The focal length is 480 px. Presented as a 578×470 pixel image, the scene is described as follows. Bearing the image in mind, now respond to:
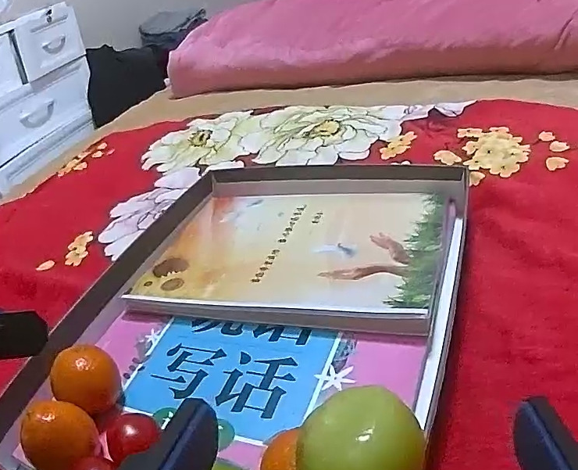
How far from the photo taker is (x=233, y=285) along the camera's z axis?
0.976 ft

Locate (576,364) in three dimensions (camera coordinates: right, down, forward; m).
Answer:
(0.133, 0.059, 0.189)

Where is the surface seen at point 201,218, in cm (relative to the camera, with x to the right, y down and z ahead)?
(-7.2, -1.4, 39.0)

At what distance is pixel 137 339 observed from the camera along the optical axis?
28.9 centimetres

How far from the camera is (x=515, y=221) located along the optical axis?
0.964ft

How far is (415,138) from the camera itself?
0.429 meters

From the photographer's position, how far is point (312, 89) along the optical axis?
70.9cm

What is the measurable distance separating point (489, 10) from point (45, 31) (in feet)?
4.503

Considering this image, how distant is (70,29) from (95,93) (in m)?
0.255

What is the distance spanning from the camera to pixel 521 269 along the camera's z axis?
255mm

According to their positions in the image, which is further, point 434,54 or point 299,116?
point 434,54

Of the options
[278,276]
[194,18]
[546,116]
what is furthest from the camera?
[194,18]

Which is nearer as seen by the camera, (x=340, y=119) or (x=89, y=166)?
(x=340, y=119)

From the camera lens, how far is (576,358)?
191 mm

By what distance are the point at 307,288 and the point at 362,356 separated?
5.9cm

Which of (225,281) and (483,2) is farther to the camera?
(483,2)

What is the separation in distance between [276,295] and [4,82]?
1.431 meters

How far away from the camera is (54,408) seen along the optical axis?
0.201 meters

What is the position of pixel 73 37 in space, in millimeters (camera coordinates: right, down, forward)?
(-765, -682, 1448)

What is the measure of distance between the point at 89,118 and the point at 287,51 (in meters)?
1.085

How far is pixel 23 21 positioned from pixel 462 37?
136.1 centimetres

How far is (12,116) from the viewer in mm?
1296

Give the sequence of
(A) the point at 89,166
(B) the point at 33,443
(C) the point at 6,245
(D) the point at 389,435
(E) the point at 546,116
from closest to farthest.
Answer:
(D) the point at 389,435, (B) the point at 33,443, (E) the point at 546,116, (C) the point at 6,245, (A) the point at 89,166
